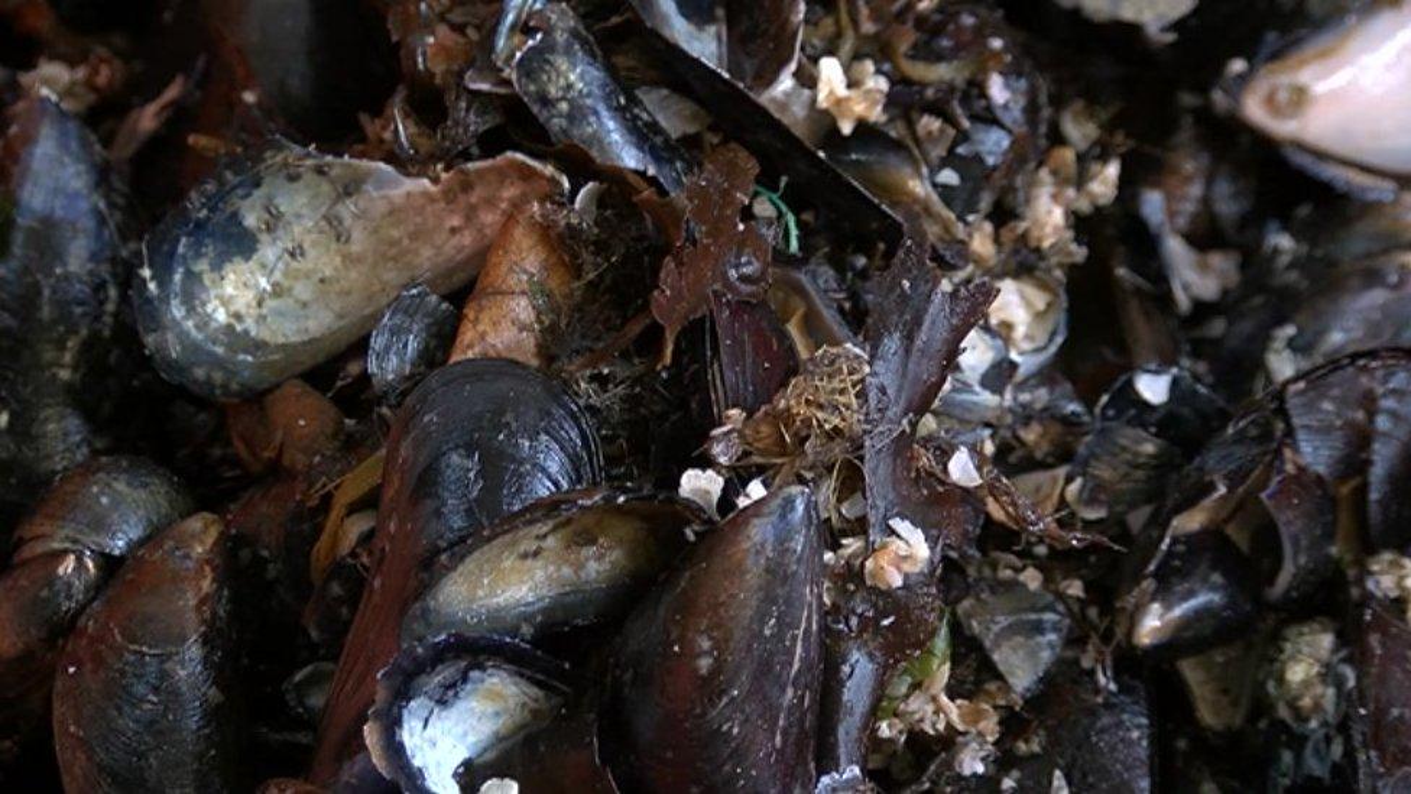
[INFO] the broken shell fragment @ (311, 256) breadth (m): 0.027
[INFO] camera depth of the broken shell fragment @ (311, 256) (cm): 29.6
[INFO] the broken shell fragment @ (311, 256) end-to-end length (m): 0.056
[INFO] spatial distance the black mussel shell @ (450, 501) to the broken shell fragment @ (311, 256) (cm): 5.1
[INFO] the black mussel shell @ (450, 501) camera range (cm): 26.0
